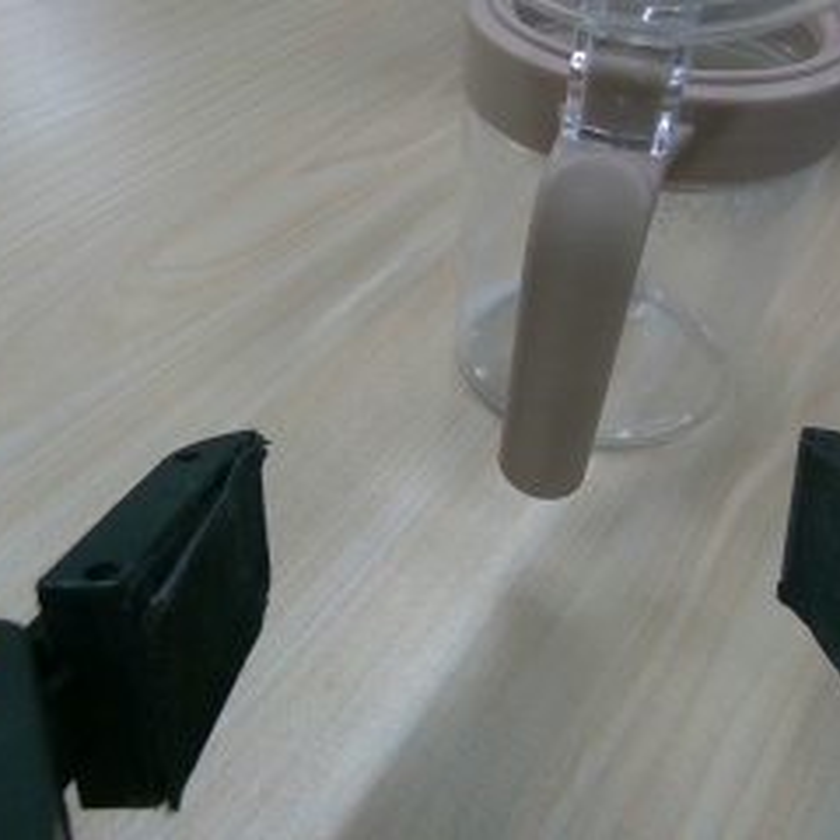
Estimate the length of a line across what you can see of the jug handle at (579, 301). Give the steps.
True size: about 1.8 cm
Edge pixels: (522, 284), (626, 316)
Size in pixels = sqrt((626 - 522)^2 + (316 - 284)^2) = 109 px
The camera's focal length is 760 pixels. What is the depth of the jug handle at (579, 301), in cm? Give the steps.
Depth = focal length * true size / size in pixels = 760 * 1.8 / 109 = 12.6 cm
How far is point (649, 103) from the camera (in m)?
0.114
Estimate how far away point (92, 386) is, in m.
0.203
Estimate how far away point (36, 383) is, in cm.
20.3
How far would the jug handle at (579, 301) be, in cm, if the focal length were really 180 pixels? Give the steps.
Depth = focal length * true size / size in pixels = 180 * 1.8 / 109 = 3.0 cm
